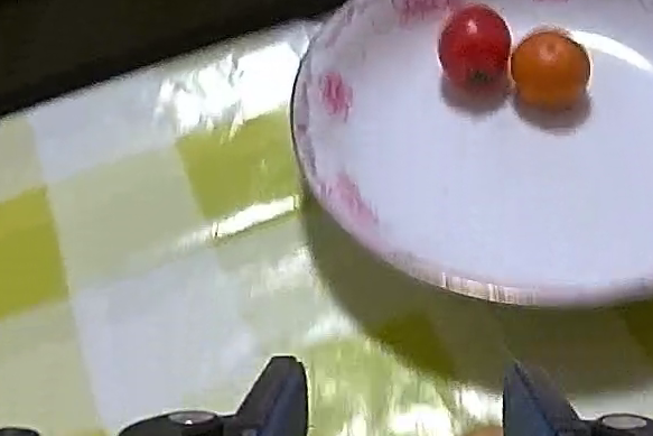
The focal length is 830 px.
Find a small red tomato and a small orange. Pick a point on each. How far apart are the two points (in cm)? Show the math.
Small red tomato: at (474, 42), depth ~ 32.0 cm
Small orange: at (549, 67), depth ~ 31.0 cm
Difference in the image plane ~ 3.0 cm
Depth difference = 32.0 - 31.0 = 1.0 cm
Total distance = sqrt(difference in the image plane**2 + depth difference**2) = sqrt(3.0**2 + 1.0**2) = 3.2 cm
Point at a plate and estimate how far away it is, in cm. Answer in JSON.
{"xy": [617, 198], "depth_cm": 29.4}
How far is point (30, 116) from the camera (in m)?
0.336
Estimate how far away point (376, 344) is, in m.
0.267
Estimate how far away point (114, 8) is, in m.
0.338
